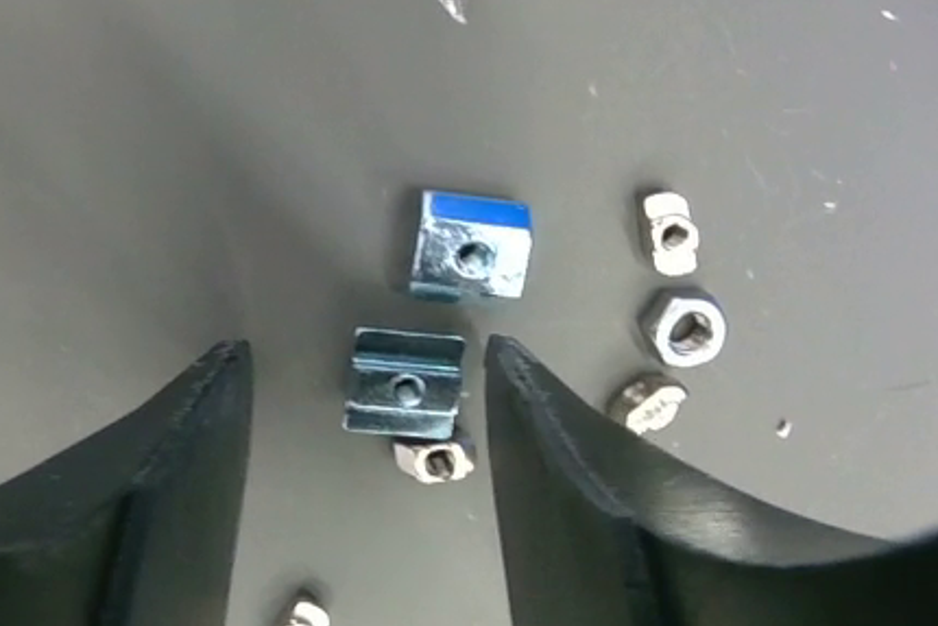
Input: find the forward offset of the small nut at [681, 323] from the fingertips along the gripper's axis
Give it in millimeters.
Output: 11 mm
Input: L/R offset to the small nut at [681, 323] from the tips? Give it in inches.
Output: 2.3 in to the right
